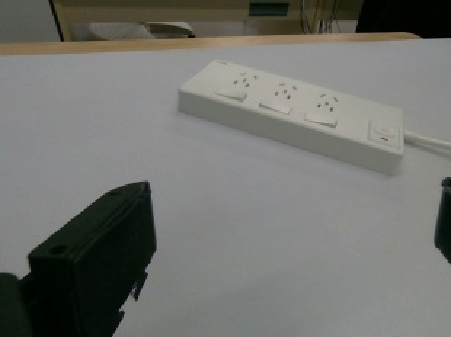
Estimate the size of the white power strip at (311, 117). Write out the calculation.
Physical span ≈ 21.1 cm
Opposite edges: (187, 82), (404, 144)
Span in pixels = √((404 - 187)² + (144 - 82)²) = 226 px
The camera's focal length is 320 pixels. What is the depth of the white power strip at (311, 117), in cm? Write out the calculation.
Distance from the camera = focal length · physical span / span in pixels = 320 · 21.1 / 226 = 29.9 cm
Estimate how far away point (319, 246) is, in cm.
21.4
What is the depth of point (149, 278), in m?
0.180
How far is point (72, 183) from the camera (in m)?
0.226
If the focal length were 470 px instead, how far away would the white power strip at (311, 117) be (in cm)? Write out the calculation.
Distance from the camera = focal length · physical span / span in pixels = 470 · 21.1 / 226 = 43.9 cm
